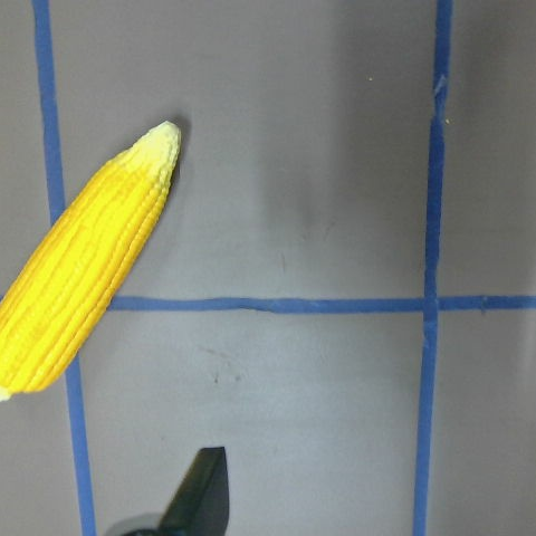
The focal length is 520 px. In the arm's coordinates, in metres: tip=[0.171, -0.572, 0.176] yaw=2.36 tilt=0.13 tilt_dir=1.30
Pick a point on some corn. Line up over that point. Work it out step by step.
Corn: at (51, 307)
Spot straight below the gripper: (342, 296)
Error right in the picture: about -0.163 m
Error up in the picture: about 0.010 m (measured in the arm's xy plane; from this camera angle, the point appears below the landing spot)
Picture right, in the arm's axes = (cos(yaw), sin(yaw)) = (cos(2.36), sin(2.36)) = (-0.710, 0.704)
Picture up, in the arm's axes = (-sin(yaw), cos(yaw)) = (-0.704, -0.710)
Move = error right * picture right + error up * picture up = -0.163 * (-0.710, 0.704) + 0.010 * (-0.704, -0.710) = (0.109, -0.122) m
Target = tip + move = (0.171, -0.572) + (0.109, -0.122) = (0.280, -0.694) m
Length of the move = sqrt(0.109^2 + (-0.122)^2) = 0.164 m
Already lined up (within 0.02 m)? 0.164 >= 0.02, so no
